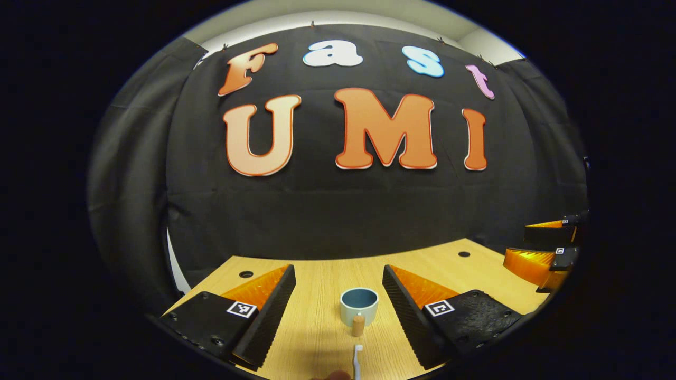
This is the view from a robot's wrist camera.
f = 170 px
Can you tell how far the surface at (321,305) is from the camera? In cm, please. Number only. 32.4
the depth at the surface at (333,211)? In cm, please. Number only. 57.9
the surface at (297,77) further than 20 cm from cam yes
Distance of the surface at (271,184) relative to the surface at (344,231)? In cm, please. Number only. 31.8
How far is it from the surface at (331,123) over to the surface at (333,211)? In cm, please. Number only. 33.6
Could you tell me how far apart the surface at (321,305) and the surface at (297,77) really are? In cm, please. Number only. 79.5
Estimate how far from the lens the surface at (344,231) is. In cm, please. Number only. 59.6
